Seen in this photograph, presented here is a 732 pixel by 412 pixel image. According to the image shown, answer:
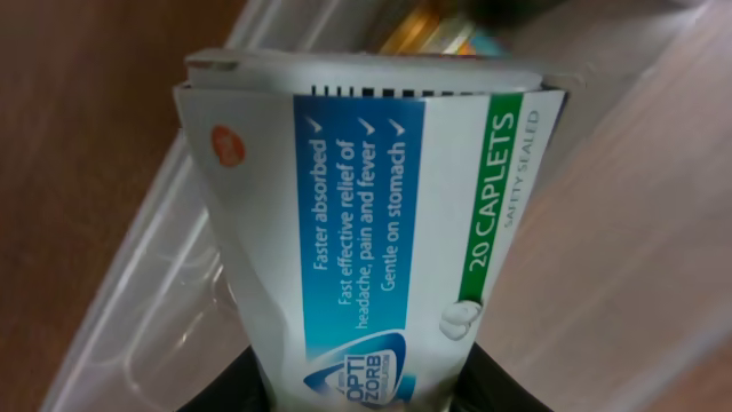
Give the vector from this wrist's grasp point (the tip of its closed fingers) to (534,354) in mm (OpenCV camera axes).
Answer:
(97, 51, 116)

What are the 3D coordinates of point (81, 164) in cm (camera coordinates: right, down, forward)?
(-15.3, -2.3, 19.7)

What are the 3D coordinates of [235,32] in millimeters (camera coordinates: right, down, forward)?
(-62, -81, 173)

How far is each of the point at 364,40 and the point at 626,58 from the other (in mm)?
118

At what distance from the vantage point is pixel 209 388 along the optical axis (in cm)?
6.1

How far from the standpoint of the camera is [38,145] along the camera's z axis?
0.20 m

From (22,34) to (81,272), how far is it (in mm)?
128

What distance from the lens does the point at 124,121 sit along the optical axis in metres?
0.19

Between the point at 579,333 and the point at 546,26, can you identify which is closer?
the point at 546,26

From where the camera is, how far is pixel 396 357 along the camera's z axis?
0.06 m

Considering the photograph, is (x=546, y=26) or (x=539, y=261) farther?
(x=539, y=261)

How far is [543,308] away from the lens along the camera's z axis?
203 mm

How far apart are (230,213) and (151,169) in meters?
0.17

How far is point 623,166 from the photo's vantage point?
0.18m

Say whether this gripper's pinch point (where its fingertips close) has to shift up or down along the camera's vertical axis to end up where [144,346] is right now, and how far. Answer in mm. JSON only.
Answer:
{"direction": "down", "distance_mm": 53}

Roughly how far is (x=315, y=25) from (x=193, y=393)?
0.757 feet

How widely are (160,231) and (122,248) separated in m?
0.03

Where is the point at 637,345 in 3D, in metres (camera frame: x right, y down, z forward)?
(0.151, 0.077, 0.206)

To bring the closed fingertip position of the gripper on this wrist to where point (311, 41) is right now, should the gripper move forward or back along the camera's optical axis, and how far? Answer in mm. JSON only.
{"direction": "forward", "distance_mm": 76}

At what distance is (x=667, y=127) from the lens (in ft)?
0.56

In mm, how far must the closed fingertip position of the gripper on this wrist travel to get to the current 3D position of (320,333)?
40

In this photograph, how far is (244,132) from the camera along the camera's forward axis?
0.155ft

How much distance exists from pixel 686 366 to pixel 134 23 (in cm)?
34.2

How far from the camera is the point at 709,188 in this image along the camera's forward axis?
0.584 ft

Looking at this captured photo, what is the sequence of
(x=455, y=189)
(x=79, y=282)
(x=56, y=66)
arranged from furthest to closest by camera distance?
(x=79, y=282), (x=56, y=66), (x=455, y=189)

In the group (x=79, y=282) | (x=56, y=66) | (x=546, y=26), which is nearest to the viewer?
(x=546, y=26)

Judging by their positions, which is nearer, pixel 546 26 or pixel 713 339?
pixel 546 26
